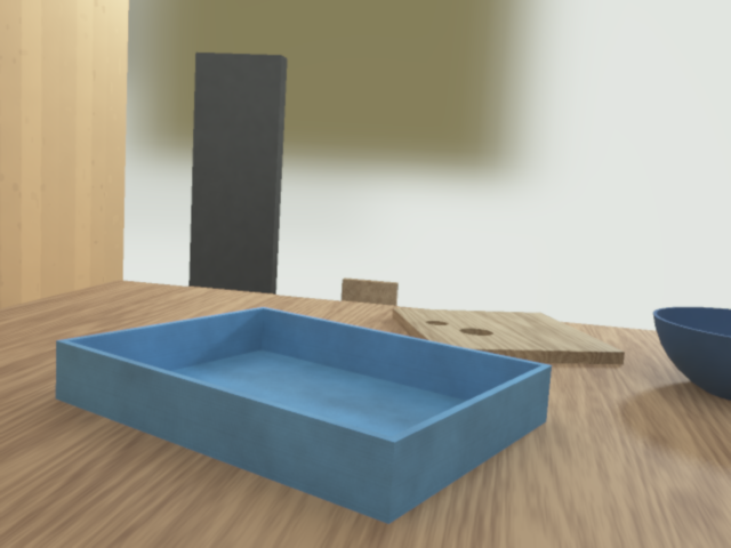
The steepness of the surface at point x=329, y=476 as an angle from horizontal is 90°.
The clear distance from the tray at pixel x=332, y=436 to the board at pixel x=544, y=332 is 10 cm.
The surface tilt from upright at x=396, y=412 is 90°.
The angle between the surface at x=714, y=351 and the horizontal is 70°.
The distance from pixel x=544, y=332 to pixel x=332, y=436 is 48 cm.
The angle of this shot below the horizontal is 8°.
